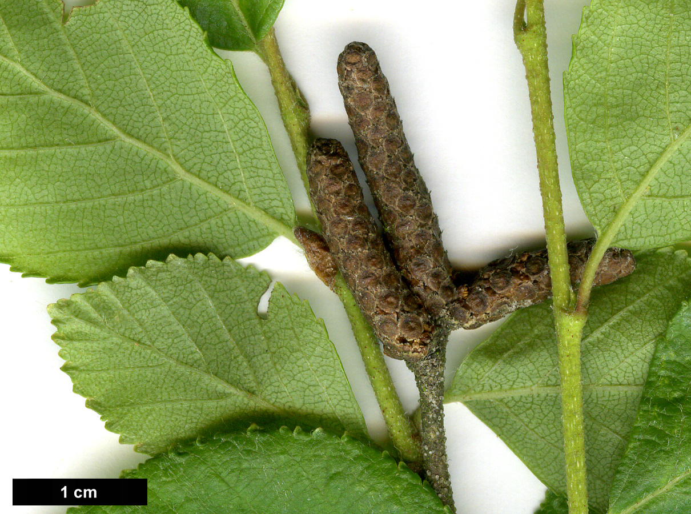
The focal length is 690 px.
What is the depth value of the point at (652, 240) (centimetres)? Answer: Around 4.8 centimetres.
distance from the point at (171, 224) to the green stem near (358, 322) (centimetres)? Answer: Around 1.6 centimetres.
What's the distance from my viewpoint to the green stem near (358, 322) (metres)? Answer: Around 0.052 metres.
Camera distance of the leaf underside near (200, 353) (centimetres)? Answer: Around 5.0 centimetres.
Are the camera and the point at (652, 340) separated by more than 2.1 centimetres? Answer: Yes.
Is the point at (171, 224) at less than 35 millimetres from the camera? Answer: No.
